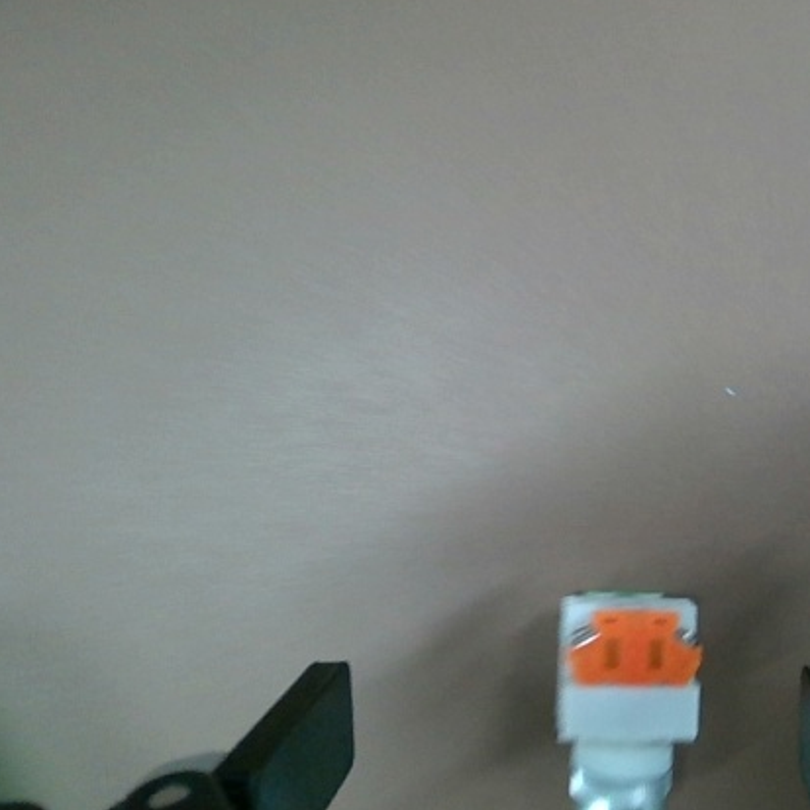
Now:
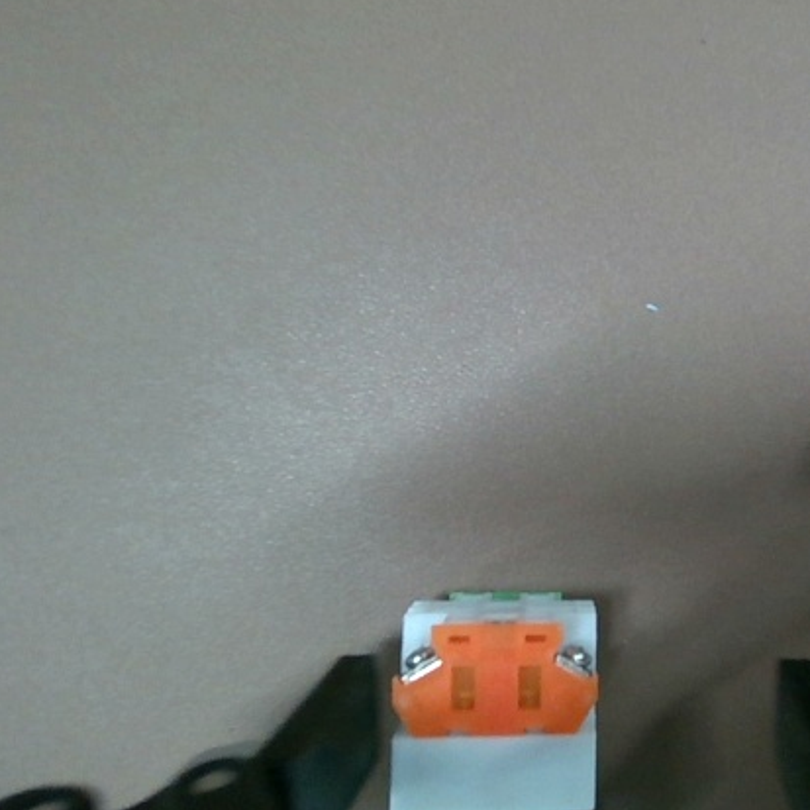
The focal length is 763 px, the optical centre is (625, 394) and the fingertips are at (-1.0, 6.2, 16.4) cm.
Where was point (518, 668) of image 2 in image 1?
[649, 641]
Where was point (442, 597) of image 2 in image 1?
[581, 592]
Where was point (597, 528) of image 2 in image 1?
[680, 545]
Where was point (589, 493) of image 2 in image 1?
[675, 520]
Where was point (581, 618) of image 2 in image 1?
[686, 610]
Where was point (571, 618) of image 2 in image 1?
[680, 610]
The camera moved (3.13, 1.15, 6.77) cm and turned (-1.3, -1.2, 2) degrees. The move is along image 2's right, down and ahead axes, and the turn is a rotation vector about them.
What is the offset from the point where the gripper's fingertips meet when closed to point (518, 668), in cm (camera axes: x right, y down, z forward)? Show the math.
Same point in image 1: (649, 641)
Lens distortion: small
Without the rotation = (649, 641) rotated by (1.3, 1.2, -2) degrees = (673, 621)
Parallax in x = 673 - 518 = 155 px
Pixels from centre = 673 - 625 = 48 px
Depth = (focal length * move right - pixels from centre * move ahead) / parallax = (763 * 3.13 - 48 * 6.77) / 155 = (2388.19 - 324.96) / 155 = 2063.23 / 155 = 13.3 cm
Right of the camera = (x - centre x) * depth / focal length = (518 - 625) * 13.3 / 763 = -1.9 cm
Down from the camera = (y - centre y) * depth / focal length = (668 - 394) * 13.3 / 763 = 4.8 cm
From the fingertips = (right, down, depth) - fingertips = (-1.9, 4.8, 13.3) - (-1.0, 6.2, 16.4) = (-0.9, -1.4, -3.1) cm
Between the fingers? maybe
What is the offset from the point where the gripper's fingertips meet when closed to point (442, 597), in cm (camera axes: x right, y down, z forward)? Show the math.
Same point in image 1: (581, 592)
Lens distortion: small
Without the rotation = (581, 592) rotated by (1.3, 1.2, -2) degrees = (604, 575)
Parallax in x = 604 - 442 = 162 px
Pixels from centre = 604 - 625 = -21 px
Depth = (focal length * move right - pixels from centre * move ahead) / parallax = (763 * 3.13 - (-21) * 6.77) / 162 = (2388.19 - (-142.17)) / 162 = 2530.36 / 162 = 15.6 cm
Right of the camera = (x - centre x) * depth / focal length = (442 - 625) * 15.6 / 763 = -3.7 cm
Down from the camera = (y - centre y) * depth / focal length = (597 - 394) * 15.6 / 763 = 4.2 cm
From the fingertips = (right, down, depth) - fingertips = (-3.7, 4.2, 15.6) - (-1.0, 6.2, 16.4) = (-2.7, -2.0, -0.8) cm
Between the fingers? no
